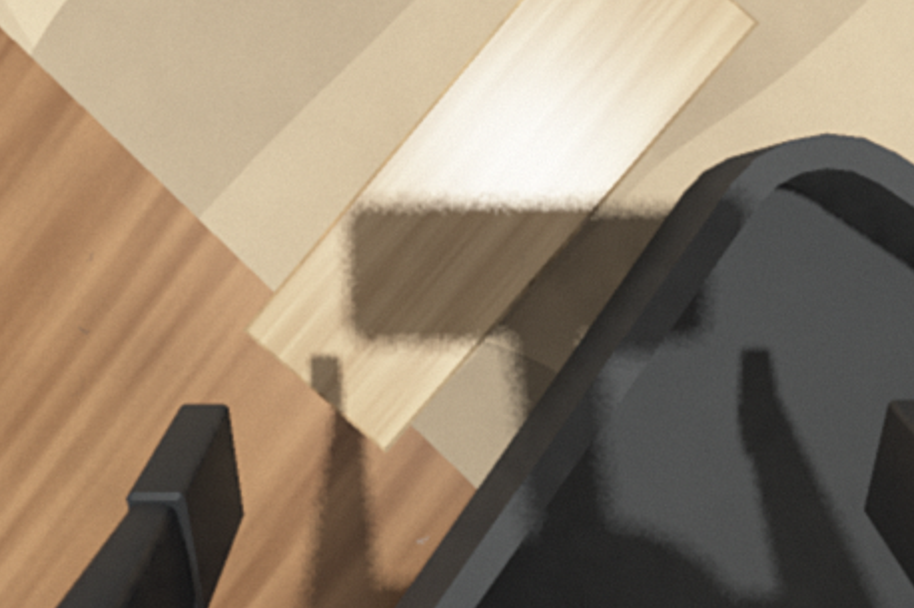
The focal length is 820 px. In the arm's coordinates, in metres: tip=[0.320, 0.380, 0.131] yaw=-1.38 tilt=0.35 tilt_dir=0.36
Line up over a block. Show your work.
Block: pixel (501, 172)
Spot straight below the gripper: (543, 351)
Gap right in the picture: about -0.008 m
Gap up in the picture: about 0.037 m
Picture right, in the arm's axes = (cos(yaw), sin(yaw)) = (cos(-1.38), sin(-1.38)) = (0.190, -0.982)
Picture up, in the arm's axes = (-sin(yaw), cos(yaw)) = (0.982, 0.190)
Move = gap right * picture right + gap up * picture up = -0.008 * (0.190, -0.982) + 0.037 * (0.982, 0.190) = (0.035, 0.015) m
New position = tip + move = (0.320, 0.380) + (0.035, 0.015) = (0.355, 0.395) m
Distance to move = sqrt(0.035^2 + 0.015^2) = 0.038 m
Lined up already (within 0.02 m)? 0.038 >= 0.02, so no
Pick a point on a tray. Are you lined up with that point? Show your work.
Tray: pixel (761, 481)
Spot straight below the gripper: (543, 351)
Gap right in the picture: about 0.046 m
Gap up in the picture: about -0.026 m
Picture right, in the arm's axes = (cos(yaw), sin(yaw)) = (cos(-1.38), sin(-1.38)) = (0.190, -0.982)
Picture up, in the arm's axes = (-sin(yaw), cos(yaw)) = (0.982, 0.190)
Move = gap right * picture right + gap up * picture up = 0.046 * (0.190, -0.982) + (-0.026) * (0.982, 0.190) = (-0.017, -0.050) m
New position = tip + move = (0.320, 0.380) + (-0.017, -0.050) = (0.303, 0.330) m
Distance to move = sqrt((-0.017)^2 + (-0.050)^2) = 0.053 m
Lined up (within 0.02 m)? 0.053 >= 0.02, so no
